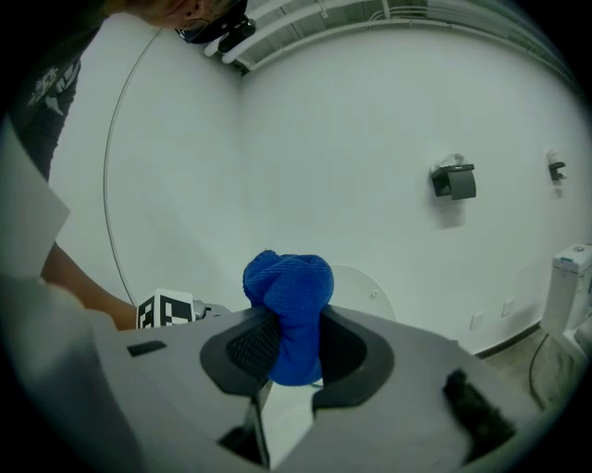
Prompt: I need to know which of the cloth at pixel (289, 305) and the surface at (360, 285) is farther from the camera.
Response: The surface at (360, 285)

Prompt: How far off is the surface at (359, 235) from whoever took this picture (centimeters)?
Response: Around 60 cm

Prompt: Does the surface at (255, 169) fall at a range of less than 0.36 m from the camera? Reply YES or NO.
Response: NO

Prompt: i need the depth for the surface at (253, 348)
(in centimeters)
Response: Around 6 cm

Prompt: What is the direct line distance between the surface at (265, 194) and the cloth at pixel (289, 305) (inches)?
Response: Around 32 in

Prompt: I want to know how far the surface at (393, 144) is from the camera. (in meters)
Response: Around 0.50 m

